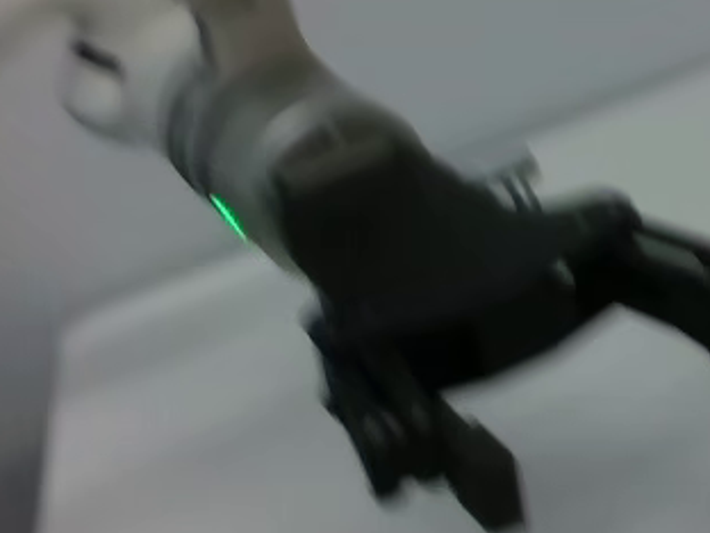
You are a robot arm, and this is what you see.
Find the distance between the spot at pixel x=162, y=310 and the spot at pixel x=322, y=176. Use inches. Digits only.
19.7

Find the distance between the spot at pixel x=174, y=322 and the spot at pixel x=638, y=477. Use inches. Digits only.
15.1

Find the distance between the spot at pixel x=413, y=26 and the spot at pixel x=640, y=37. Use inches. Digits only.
5.9

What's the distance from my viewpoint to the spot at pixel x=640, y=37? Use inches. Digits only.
34.8

